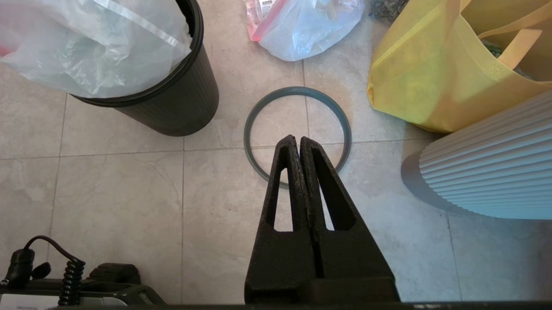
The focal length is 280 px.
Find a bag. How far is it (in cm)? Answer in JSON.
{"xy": [303, 25], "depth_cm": 59.1}
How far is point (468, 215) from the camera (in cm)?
64.4
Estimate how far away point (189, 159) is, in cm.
66.7
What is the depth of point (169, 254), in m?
0.622
